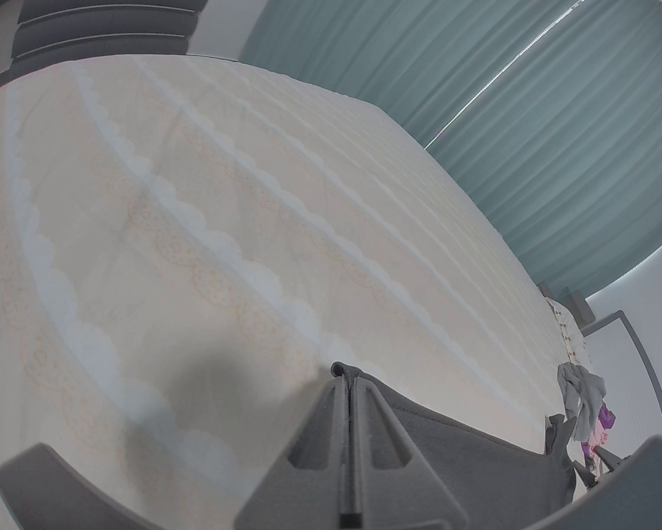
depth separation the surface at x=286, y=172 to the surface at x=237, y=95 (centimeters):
4
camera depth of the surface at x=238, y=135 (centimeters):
19
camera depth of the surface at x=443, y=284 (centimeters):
24
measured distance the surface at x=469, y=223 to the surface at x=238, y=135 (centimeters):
60
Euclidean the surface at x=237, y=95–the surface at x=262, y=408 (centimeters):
33
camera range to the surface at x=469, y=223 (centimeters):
55
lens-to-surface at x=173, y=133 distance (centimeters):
14
